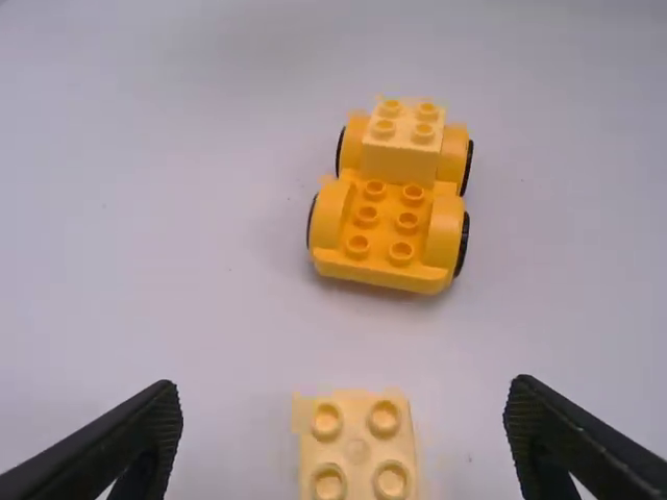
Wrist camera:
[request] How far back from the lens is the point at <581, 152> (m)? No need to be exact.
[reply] 0.22 m
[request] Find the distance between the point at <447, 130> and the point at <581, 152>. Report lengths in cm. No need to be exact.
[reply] 10 cm
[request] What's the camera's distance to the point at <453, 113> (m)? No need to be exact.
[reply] 0.25 m
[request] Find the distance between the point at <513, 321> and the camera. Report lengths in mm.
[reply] 159 mm
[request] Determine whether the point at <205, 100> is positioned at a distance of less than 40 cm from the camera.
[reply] yes
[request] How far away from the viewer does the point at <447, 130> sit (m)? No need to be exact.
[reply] 0.18 m
